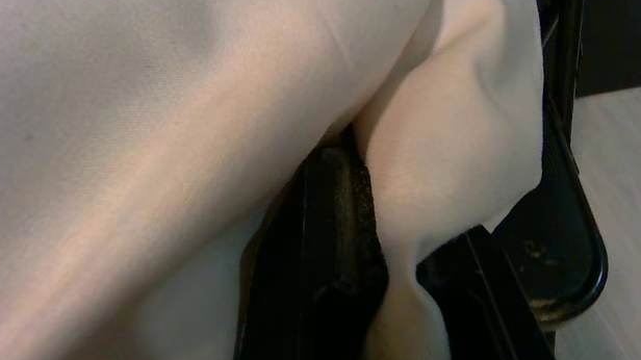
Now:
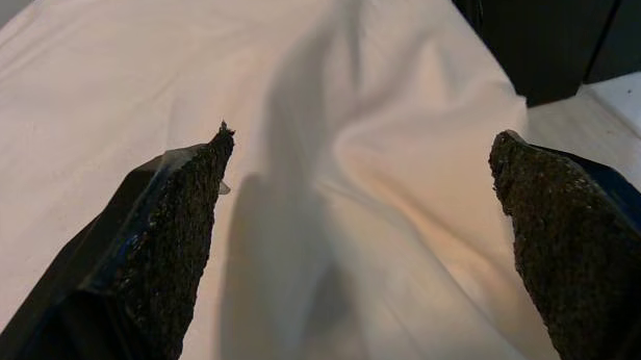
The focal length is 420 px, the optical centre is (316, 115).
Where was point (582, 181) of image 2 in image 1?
on the gripper
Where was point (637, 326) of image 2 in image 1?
on the gripper
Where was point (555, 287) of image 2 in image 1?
on the gripper
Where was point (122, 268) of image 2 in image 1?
on the gripper
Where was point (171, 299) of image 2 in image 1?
on the gripper
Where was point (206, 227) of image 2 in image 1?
on the gripper
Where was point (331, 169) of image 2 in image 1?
hidden
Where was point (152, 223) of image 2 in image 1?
on the gripper
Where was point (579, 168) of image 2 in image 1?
on the gripper
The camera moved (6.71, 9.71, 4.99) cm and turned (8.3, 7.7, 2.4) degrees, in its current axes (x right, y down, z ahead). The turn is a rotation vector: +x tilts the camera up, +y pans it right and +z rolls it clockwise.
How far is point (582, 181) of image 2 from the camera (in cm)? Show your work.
In image 1: it moves with the camera, so can't triangulate
Estimated depth ≈ 7.3 cm
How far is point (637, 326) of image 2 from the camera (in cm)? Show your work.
In image 1: it moves with the camera, so can't triangulate
Estimated depth ≈ 6.0 cm
